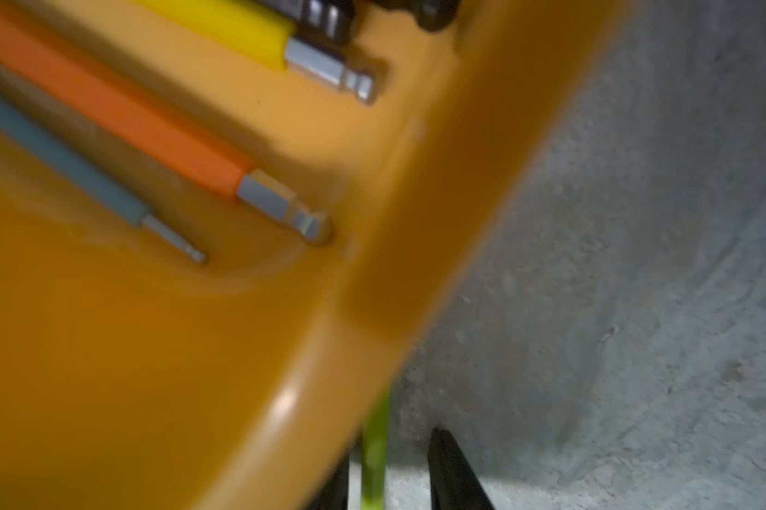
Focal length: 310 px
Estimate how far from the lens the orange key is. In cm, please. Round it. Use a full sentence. From the lens, the orange key is about 7 cm away.
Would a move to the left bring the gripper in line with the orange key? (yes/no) Yes.
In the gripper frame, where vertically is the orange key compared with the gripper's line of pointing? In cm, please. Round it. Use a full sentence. The gripper's vertical error to the orange key, expressed in its own frame, is 8 cm up.
